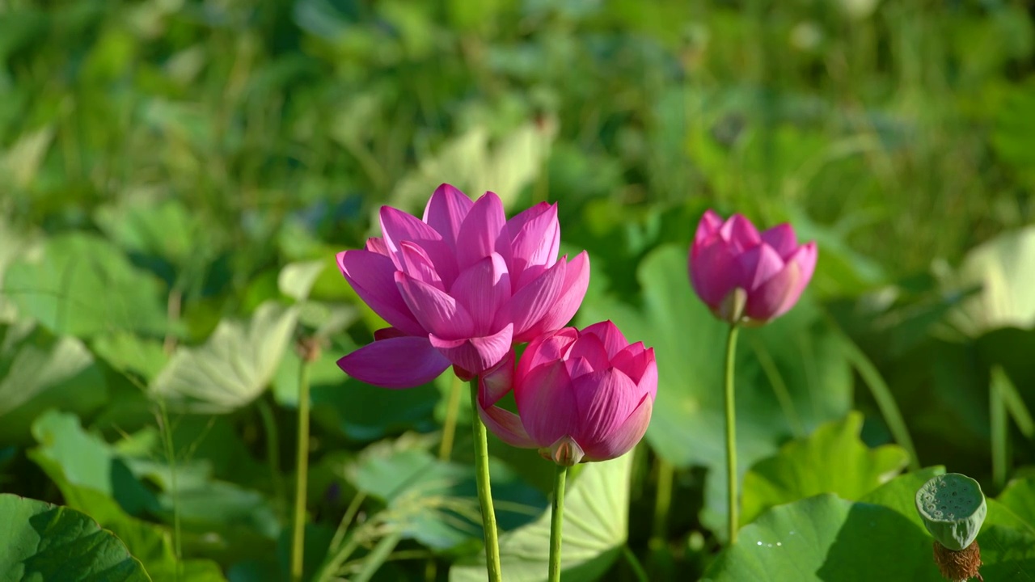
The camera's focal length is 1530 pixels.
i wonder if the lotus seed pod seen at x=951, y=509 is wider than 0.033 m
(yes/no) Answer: yes
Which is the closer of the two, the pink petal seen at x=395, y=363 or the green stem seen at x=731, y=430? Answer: the pink petal
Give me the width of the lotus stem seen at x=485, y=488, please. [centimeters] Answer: around 0.8 cm
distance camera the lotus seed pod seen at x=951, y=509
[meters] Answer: around 1.155 m
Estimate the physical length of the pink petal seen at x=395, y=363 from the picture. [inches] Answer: around 3.4 in
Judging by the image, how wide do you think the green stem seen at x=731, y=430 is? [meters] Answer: around 0.008 m
